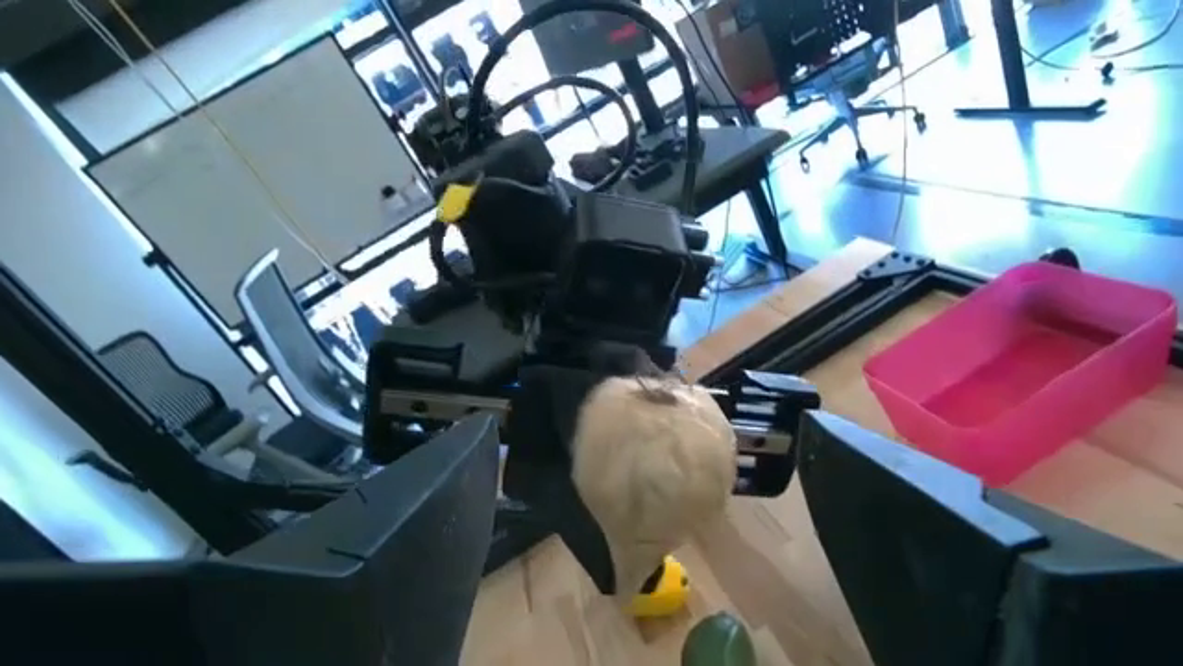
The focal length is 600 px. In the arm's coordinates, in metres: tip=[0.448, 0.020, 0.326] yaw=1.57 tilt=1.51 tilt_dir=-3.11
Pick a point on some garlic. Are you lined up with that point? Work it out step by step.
Garlic: pixel (647, 463)
Going straight down, the gripper lands: below the image
Error right in the image ≈ -0.015 m
Error up in the image ≈ 0.038 m
Image right, in the arm's axes = (cos(yaw), sin(yaw)) = (cos(1.57), sin(1.57)) = (0.001, 1.000)
Image up, in the arm's axes = (-sin(yaw), cos(yaw)) = (-1.000, 0.001)
Move = error right × image right + error up × image up = -0.015 × (0.001, 1.000) + 0.038 × (-1.000, 0.001) = (-0.038, -0.015) m
New position = tip + move = (0.448, 0.020) + (-0.038, -0.015) = (0.410, 0.005) m
Length of the move = √((-0.038)² + (-0.015)²) = 0.041 m
Lined up (within 0.02 m)? 0.041 ≥ 0.02, so no
